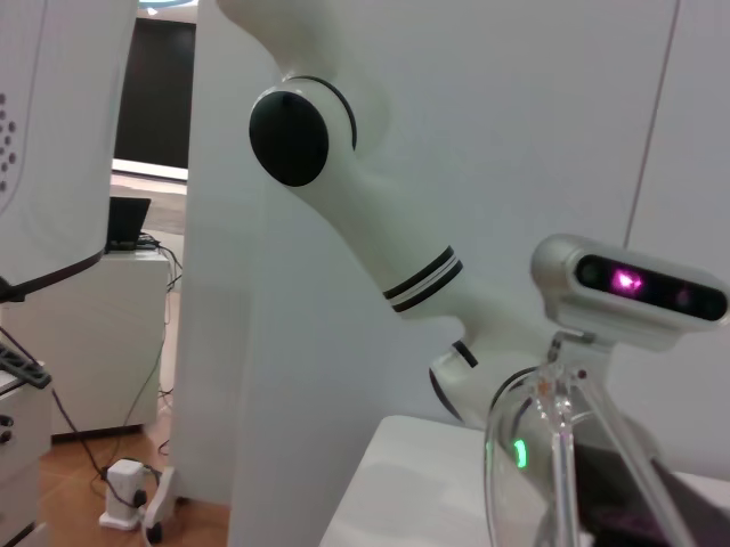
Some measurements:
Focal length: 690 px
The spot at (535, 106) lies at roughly 70.0 cm from the camera.
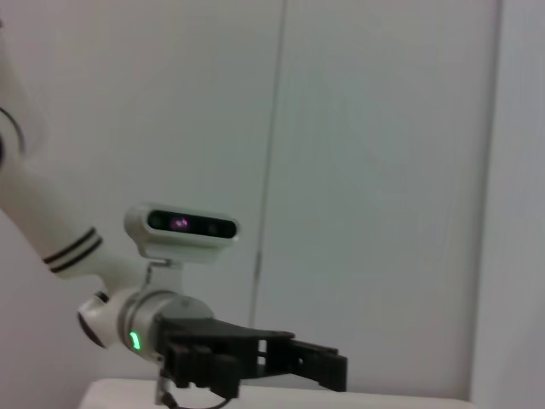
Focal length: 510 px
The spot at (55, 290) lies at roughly 71.9 cm from the camera.
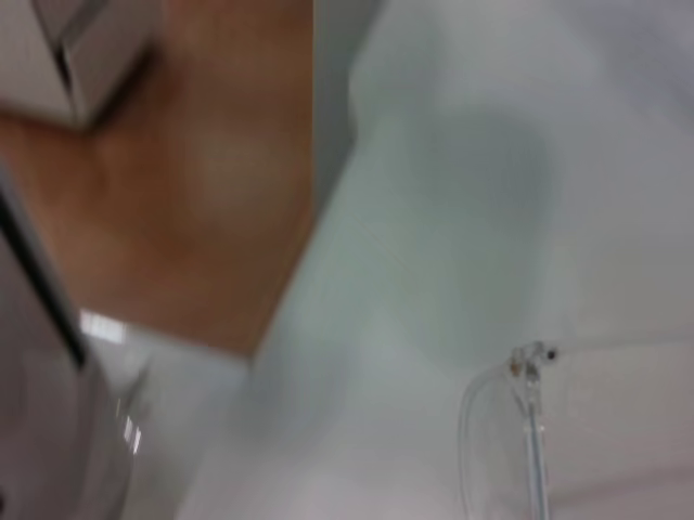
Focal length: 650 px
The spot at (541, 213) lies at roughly 40.8 cm from the camera.
